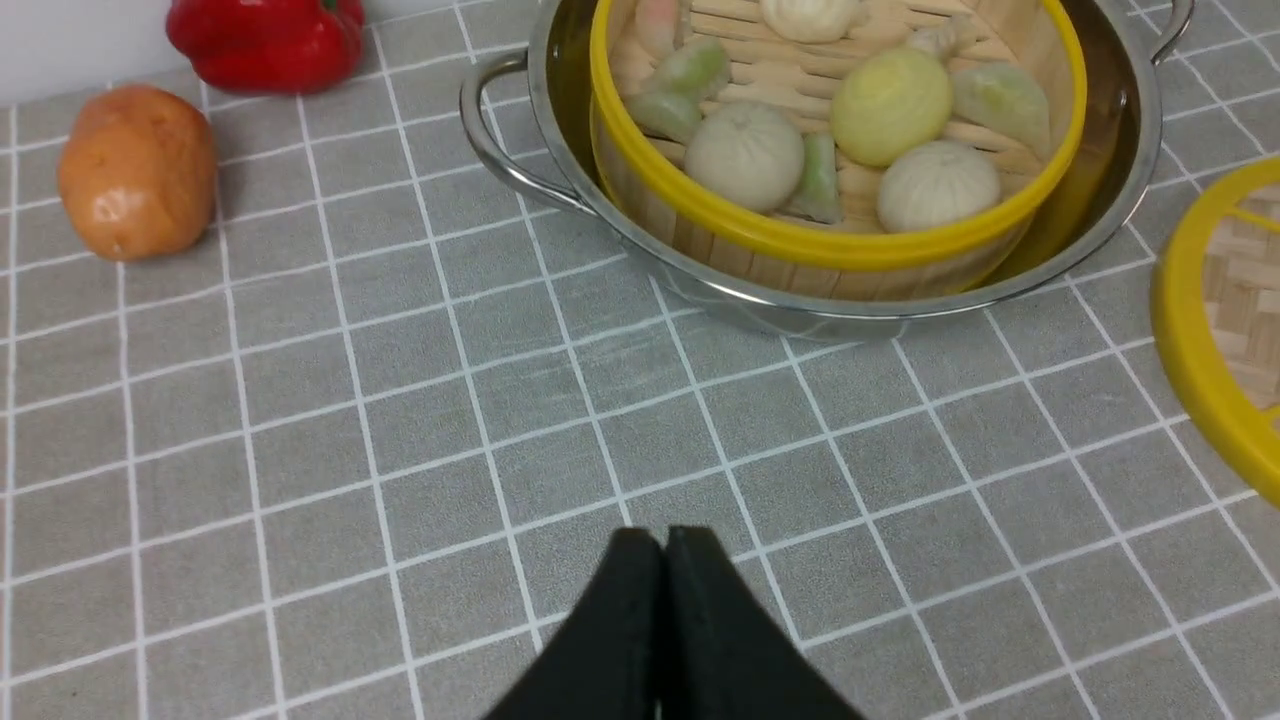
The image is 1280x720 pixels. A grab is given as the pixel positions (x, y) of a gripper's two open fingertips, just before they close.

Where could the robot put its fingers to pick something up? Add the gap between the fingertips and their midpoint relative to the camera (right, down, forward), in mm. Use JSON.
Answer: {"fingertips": [[69, 250], [215, 122]], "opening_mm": 90, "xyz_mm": [-228, -86, 415]}

